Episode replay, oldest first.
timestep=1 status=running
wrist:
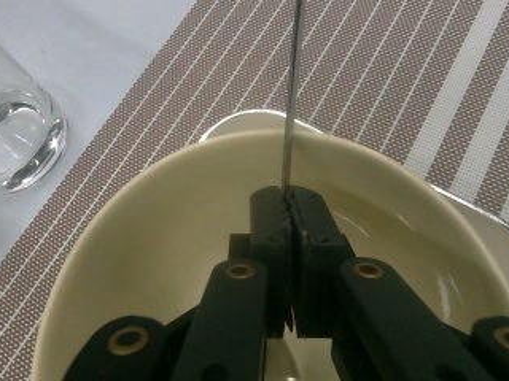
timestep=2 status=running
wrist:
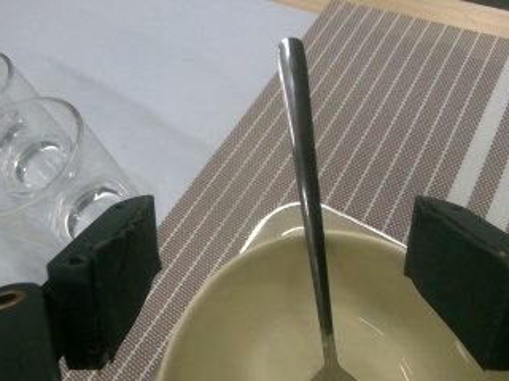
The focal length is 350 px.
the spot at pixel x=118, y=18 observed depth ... 35.8 centimetres
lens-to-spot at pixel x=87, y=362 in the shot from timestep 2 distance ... 6.8 centimetres
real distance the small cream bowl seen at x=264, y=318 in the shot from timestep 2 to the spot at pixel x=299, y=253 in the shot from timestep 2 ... 4.1 centimetres
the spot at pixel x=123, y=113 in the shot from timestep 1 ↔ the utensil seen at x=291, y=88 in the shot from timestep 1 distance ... 9.5 centimetres
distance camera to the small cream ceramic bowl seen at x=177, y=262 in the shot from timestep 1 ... 12.8 centimetres
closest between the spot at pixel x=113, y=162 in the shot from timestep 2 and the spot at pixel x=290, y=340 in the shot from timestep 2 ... the spot at pixel x=290, y=340 in the shot from timestep 2
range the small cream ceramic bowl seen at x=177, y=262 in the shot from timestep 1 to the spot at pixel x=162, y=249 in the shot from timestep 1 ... 1.0 centimetres
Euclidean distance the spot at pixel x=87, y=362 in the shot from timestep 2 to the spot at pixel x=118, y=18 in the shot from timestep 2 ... 37.6 centimetres
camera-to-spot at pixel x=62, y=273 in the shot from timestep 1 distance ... 9.6 centimetres
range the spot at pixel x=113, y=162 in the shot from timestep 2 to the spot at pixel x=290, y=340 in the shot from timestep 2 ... 15.2 centimetres
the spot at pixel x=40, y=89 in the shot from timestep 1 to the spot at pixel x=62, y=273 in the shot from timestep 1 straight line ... 15.1 centimetres
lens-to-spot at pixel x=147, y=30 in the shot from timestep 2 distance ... 33.9 centimetres
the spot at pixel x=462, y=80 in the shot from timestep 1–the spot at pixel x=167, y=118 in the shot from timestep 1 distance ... 15.5 centimetres
